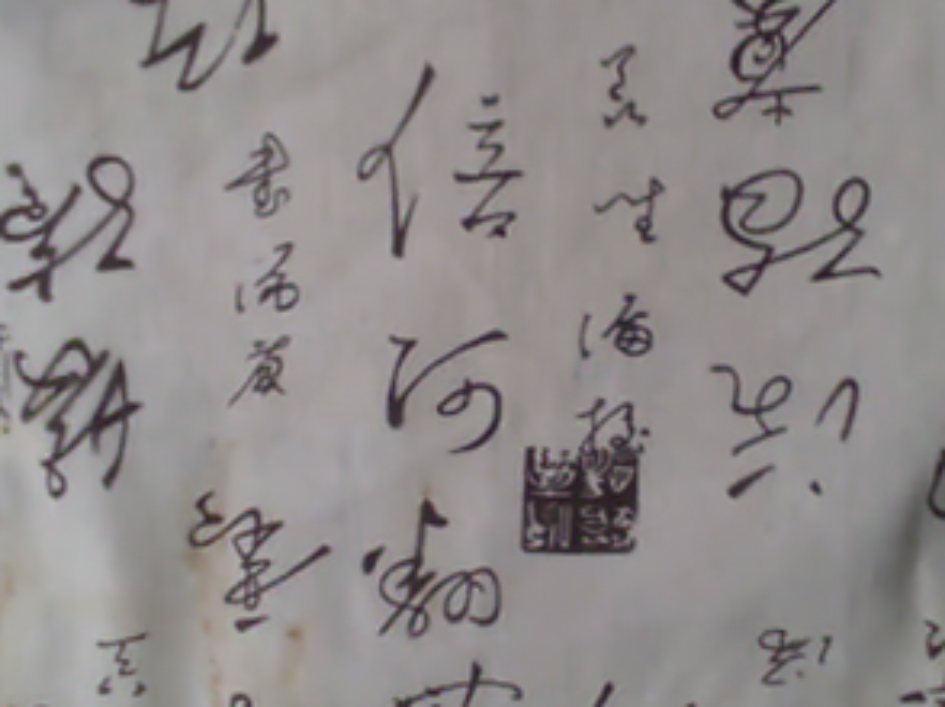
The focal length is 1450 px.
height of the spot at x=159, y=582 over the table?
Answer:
0 mm
